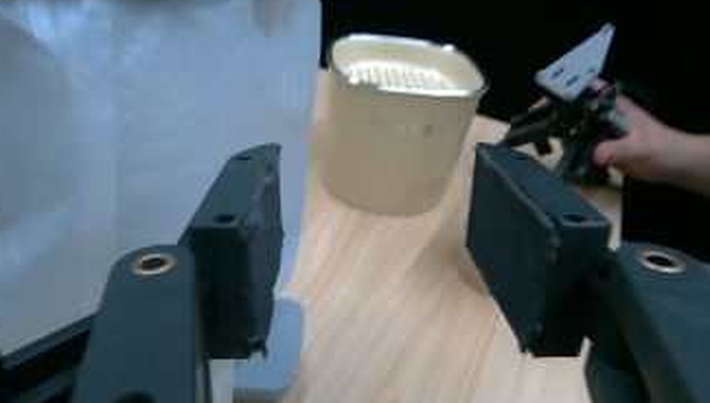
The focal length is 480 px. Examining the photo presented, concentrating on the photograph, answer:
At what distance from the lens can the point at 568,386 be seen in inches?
12.96

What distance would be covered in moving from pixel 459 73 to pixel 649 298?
0.428 metres

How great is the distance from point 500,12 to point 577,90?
50.6 centimetres

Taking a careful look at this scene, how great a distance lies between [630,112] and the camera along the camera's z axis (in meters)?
0.492

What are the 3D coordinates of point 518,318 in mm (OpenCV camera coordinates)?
(31, 22, 91)

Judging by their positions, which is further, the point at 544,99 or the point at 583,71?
the point at 544,99

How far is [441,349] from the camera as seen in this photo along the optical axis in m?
0.341

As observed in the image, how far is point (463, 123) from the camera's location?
424 millimetres

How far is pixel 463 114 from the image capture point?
0.412 meters

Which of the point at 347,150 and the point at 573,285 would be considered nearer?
the point at 573,285

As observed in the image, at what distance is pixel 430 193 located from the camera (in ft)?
1.517

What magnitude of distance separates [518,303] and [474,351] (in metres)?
0.273

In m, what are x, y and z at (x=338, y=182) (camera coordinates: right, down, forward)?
(-0.016, -0.018, 0.458)

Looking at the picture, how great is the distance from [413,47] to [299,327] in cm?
32.4

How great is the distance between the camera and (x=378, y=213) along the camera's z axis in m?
0.459

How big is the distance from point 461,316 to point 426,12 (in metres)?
0.787

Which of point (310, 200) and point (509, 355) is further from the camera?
point (310, 200)

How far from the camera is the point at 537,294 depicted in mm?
84

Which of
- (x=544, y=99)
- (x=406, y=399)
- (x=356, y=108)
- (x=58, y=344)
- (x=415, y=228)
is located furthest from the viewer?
(x=544, y=99)

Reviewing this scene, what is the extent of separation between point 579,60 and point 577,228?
0.454 meters

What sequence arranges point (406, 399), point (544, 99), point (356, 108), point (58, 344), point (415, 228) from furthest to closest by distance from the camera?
point (544, 99), point (415, 228), point (356, 108), point (406, 399), point (58, 344)

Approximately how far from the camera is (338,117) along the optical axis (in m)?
0.421

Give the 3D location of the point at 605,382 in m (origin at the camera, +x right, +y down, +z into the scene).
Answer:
(0.037, 0.027, 0.072)
